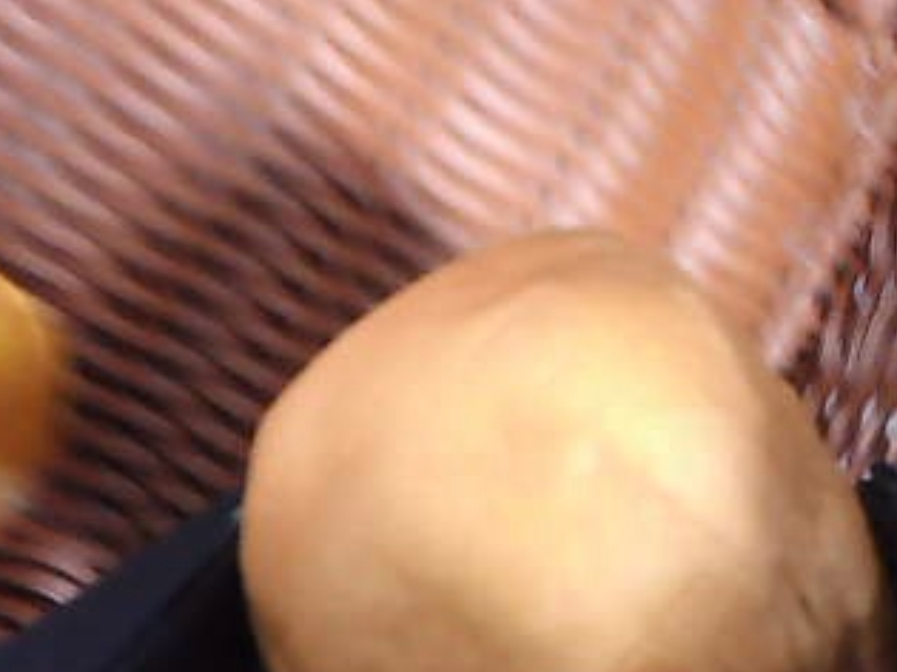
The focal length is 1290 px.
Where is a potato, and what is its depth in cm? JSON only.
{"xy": [570, 610], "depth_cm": 8.9}
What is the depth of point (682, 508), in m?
0.092
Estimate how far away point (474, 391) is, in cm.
9.5
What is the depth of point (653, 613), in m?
0.090
